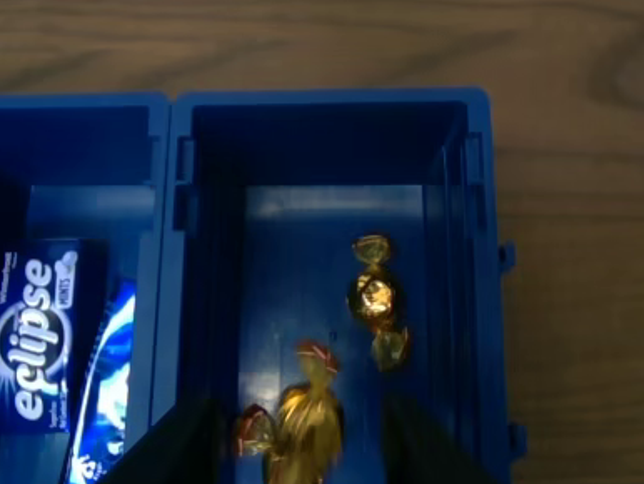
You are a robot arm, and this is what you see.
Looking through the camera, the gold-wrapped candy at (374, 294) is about 0.226 m away.
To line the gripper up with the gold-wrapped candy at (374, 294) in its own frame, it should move 0.025 m to the right and 0.059 m down.
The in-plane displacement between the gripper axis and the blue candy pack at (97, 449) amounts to 0.079 m to the left and 0.095 m down.
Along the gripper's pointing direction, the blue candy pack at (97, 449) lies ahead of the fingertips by 0.063 m.
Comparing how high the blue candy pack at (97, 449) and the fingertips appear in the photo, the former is lower.
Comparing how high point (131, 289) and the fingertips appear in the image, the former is higher.
